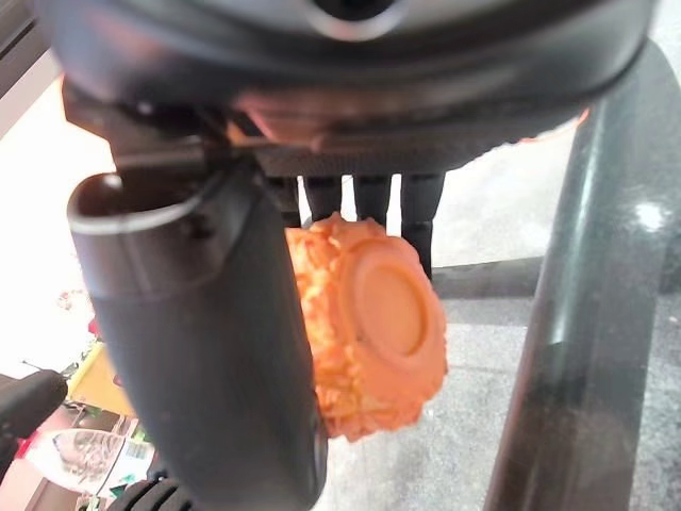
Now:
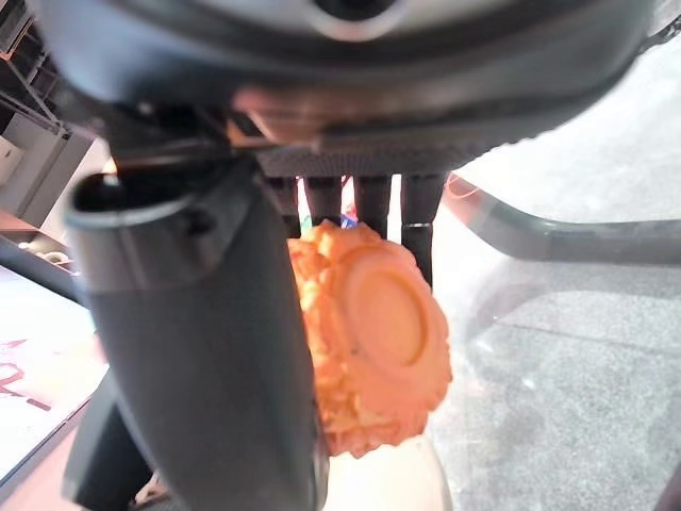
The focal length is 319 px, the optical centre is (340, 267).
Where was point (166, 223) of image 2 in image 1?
on the gripper
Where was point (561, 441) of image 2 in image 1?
[444, 468]
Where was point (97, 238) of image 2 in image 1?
on the gripper
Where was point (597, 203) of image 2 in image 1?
[449, 249]
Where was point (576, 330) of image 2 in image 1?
hidden
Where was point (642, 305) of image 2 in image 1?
[488, 332]
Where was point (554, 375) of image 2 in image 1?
[433, 404]
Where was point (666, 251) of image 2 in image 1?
[499, 286]
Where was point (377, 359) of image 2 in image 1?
moved
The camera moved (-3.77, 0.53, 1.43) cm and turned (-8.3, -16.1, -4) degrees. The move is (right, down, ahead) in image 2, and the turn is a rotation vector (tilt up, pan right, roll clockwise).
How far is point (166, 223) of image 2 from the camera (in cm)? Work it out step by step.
Same point in image 1: it moves with the camera, so can't triangulate
Depth ≈ 4.0 cm
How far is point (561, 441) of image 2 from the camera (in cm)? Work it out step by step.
Same point in image 1: (444, 468)
Lens distortion: small
With the camera's turn undone = (444, 468) rotated by (8.3, 16.1, 4) degrees = (528, 440)
Disparity in x = 528 − 561 = -33 px
Pixels from centre = 528 − 340 = 188 px
Depth = (focal length × move right − pixels from centre × move ahead) / disparity = (319 × (-3.77) − 188 × 1.43) / (-33) = (-1202.63 − 268.84) / (-33) = -1471.47 / (-33) = 44.6 cm
